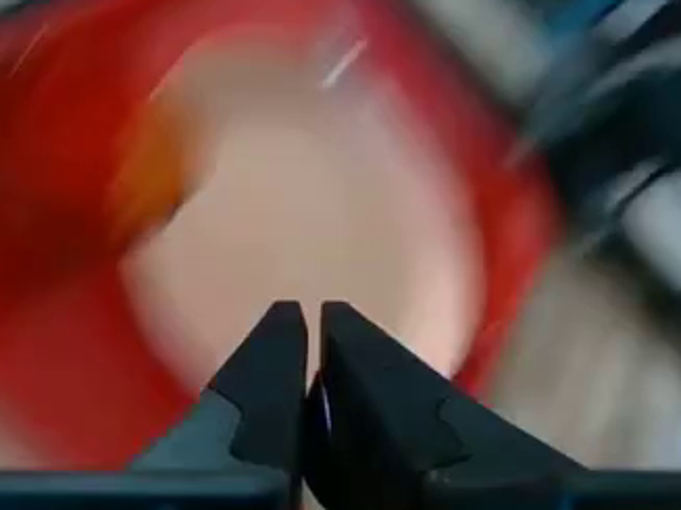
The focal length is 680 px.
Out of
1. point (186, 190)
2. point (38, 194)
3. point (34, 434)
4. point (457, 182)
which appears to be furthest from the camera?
point (457, 182)

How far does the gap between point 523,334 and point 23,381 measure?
374 mm

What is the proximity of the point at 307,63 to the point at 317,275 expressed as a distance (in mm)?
158

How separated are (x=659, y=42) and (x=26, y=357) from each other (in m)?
0.58

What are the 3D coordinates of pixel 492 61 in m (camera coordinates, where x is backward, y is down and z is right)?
(-0.641, -0.181, 0.139)

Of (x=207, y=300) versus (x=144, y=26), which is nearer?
(x=207, y=300)

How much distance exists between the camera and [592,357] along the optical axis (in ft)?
1.91

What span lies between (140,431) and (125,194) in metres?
0.12

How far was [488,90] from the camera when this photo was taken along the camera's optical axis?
61.0 cm

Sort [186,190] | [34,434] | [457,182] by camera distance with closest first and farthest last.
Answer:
[34,434]
[186,190]
[457,182]

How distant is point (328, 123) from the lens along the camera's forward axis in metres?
0.48

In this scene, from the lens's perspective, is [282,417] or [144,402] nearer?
[282,417]

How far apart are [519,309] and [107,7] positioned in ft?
1.15

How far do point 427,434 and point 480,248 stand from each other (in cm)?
44.9

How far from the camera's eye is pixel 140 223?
13.97 inches

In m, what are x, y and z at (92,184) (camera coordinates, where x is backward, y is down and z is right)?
(-0.347, -0.038, -0.133)

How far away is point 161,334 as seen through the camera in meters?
0.34

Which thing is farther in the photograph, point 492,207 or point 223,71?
point 492,207

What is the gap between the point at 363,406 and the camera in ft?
0.25

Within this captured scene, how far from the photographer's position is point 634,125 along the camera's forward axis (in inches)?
23.06

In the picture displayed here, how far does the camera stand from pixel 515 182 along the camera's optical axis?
592 millimetres

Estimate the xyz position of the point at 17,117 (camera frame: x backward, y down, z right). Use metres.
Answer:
(-0.332, -0.072, -0.169)

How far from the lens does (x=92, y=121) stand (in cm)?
36.0
